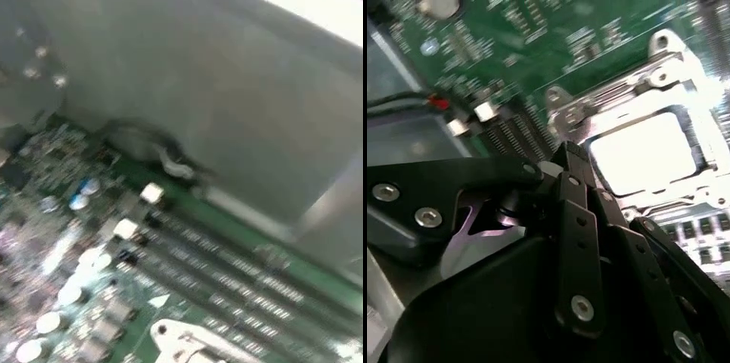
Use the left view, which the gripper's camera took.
(1) depth check: the point at (77, 6) beyond the cover at pixel (173, 344)?
Solution: No.
(2) depth check: the point at (33, 224) beyond the point at (275, 159)?
Solution: Yes.
(3) depth check: the point at (347, 240) beyond the point at (70, 87)?
Solution: No.
